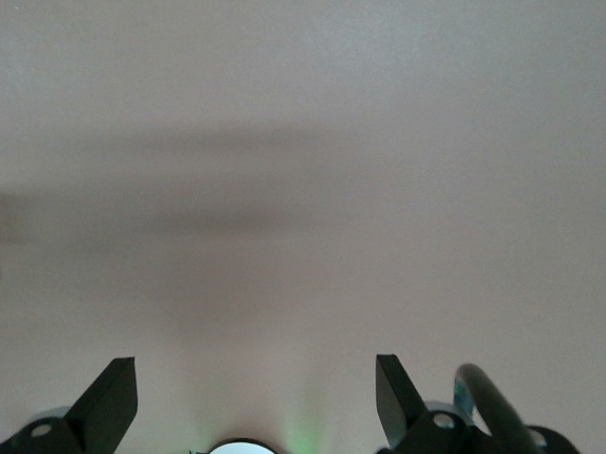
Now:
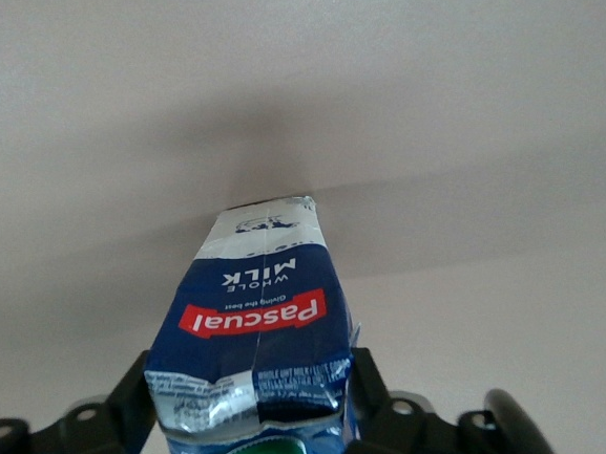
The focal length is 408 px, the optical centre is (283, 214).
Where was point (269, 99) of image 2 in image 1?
[330, 157]
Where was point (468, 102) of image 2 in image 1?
[434, 182]
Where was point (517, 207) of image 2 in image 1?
[451, 244]
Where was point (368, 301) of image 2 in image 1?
[357, 283]
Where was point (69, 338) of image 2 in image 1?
[168, 272]
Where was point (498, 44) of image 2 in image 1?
[453, 156]
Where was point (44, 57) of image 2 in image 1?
[216, 109]
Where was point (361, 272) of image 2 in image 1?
[358, 264]
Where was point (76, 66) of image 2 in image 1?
[232, 118]
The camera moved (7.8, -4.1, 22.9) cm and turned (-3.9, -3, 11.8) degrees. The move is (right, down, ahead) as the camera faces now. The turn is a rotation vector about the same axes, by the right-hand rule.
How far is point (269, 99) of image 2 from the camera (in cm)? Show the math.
In image 1: (330, 157)
Lens distortion: small
With the camera's turn undone = (330, 157) rotated by (3.9, 3, -11.8) degrees = (337, 117)
Shift in x = 337 − 269 = 68 px
Pixels from centre = 337 − 283 = 54 px
Depth = (focal length × move right − pixels from centre × move ahead) / shift = (408 × 7.8 − 54 × 22.9) / 68 = (3182.4 − 1236.6) / 68 = 1945.8 / 68 = 28.6 cm
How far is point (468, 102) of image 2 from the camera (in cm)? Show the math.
In image 1: (434, 182)
Lens distortion: small
With the camera's turn undone = (434, 182) rotated by (3.9, 3, -11.8) degrees = (447, 120)
Shift in x = 447 − 468 = -21 px
Pixels from centre = 447 − 283 = 164 px
Depth = (focal length × move right − pixels from centre × move ahead) / shift = (408 × 7.8 − 164 × 22.9) / (-21) = (3182.4 − 3755.6) / (-21) = -573.2 / (-21) = 27.3 cm
